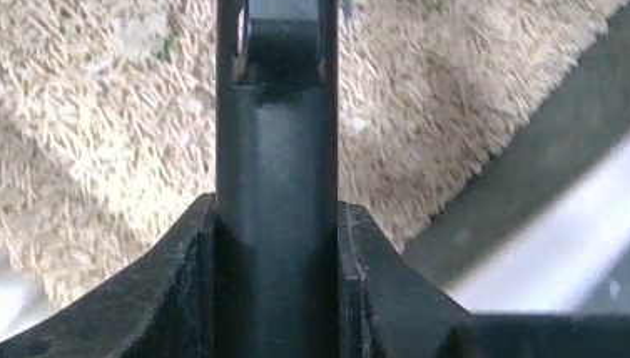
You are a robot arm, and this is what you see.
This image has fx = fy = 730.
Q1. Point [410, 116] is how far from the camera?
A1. 23.1 cm.

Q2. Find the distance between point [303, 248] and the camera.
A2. 12.5 cm.

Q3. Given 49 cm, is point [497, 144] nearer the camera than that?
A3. Yes.

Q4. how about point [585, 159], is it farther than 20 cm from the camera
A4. No.

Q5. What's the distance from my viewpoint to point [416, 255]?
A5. 22.2 cm.

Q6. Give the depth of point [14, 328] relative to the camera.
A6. 16.7 cm.

